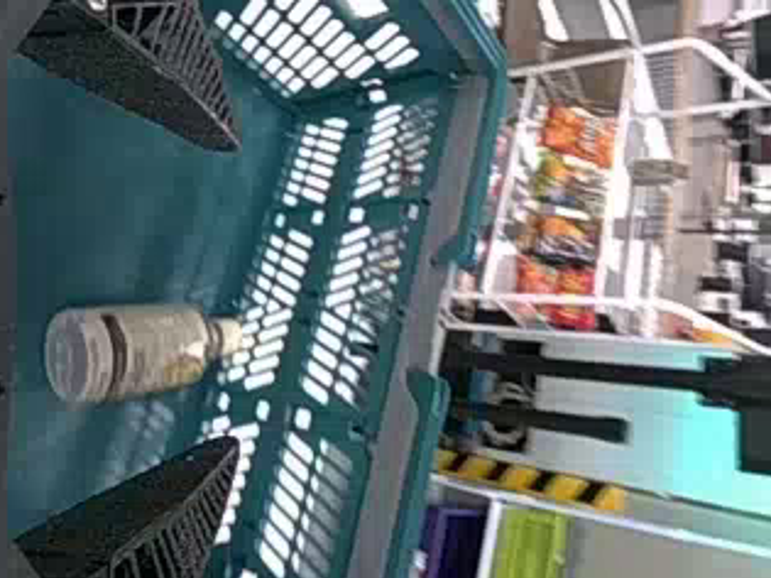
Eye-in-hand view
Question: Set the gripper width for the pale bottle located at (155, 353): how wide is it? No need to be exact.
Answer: 6 cm

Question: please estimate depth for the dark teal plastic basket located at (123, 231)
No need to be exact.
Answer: 41 cm

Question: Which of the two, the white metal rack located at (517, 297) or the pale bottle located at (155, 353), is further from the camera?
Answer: The white metal rack

